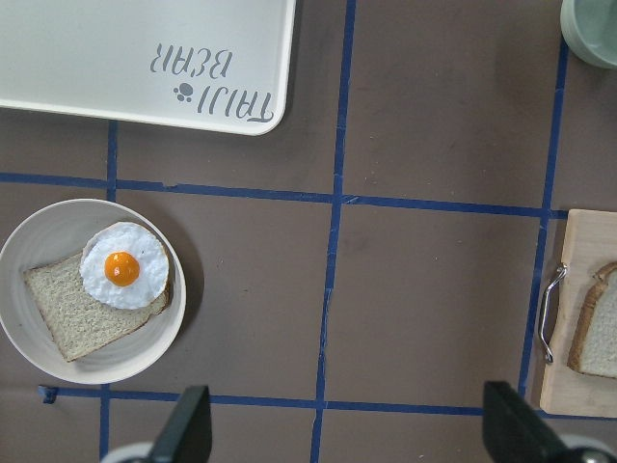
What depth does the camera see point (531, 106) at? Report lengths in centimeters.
48

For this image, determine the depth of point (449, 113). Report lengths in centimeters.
48

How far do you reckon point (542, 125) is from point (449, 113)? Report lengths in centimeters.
10

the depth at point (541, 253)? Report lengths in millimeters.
502

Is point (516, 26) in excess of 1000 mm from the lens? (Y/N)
N

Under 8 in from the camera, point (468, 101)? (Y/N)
N

